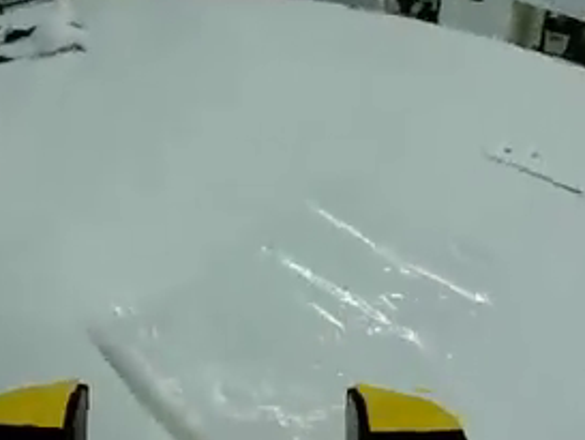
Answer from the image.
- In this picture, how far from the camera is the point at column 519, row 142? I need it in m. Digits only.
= 0.503
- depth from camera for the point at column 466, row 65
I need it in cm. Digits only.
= 76.5
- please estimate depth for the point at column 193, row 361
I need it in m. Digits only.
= 0.251
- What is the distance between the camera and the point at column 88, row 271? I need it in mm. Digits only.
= 301
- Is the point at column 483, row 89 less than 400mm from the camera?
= no
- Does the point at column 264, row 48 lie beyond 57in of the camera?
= no
